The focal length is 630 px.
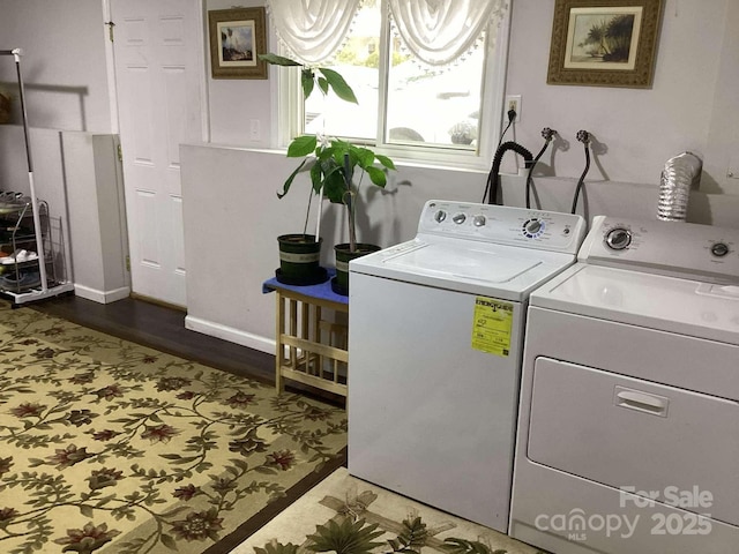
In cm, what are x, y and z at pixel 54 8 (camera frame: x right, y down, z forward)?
(-209, -178, 419)

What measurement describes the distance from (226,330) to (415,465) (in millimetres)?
1762

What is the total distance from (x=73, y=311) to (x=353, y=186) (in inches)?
87.9

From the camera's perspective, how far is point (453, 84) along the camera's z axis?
113 inches

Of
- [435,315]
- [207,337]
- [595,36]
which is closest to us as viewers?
[435,315]

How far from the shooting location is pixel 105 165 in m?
4.07

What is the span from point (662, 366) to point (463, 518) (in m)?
0.88

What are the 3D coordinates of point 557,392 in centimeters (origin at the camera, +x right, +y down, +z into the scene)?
(55, 34, 185)

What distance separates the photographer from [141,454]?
248cm

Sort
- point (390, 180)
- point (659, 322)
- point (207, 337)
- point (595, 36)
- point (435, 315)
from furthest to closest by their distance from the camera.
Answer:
1. point (207, 337)
2. point (390, 180)
3. point (595, 36)
4. point (435, 315)
5. point (659, 322)

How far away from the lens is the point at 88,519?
2100mm

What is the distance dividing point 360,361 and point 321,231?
1.10m

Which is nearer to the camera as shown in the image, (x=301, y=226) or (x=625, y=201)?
(x=625, y=201)

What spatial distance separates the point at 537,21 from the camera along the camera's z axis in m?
2.50

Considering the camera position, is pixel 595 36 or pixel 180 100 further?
pixel 180 100

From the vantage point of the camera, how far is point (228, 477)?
7.70 feet

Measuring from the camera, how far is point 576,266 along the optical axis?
2.20m

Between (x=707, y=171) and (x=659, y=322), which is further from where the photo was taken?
(x=707, y=171)

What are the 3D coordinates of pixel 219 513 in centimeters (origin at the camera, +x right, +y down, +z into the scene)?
(-51, 80, 215)

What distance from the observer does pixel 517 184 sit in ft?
8.33

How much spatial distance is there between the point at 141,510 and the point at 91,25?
3.18 m

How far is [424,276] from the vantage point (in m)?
2.02

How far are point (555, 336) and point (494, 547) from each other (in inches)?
29.0
